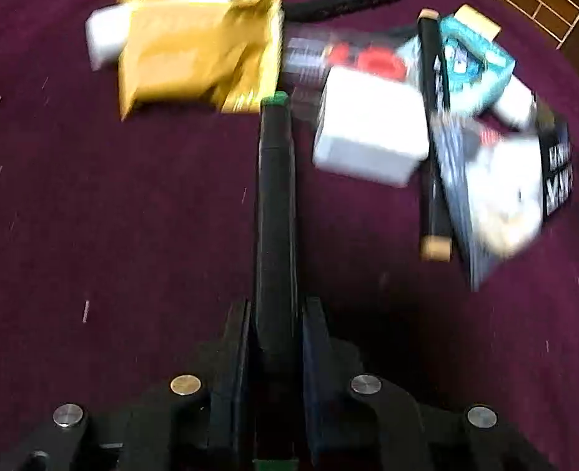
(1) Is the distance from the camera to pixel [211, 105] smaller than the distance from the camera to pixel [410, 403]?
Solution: no
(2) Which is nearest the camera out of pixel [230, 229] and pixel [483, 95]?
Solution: Pixel [230, 229] is in front.
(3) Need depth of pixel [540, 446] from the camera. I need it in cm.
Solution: Close to 12.9 centimeters.
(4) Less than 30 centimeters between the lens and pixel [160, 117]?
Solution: yes
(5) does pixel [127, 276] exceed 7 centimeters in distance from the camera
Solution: yes
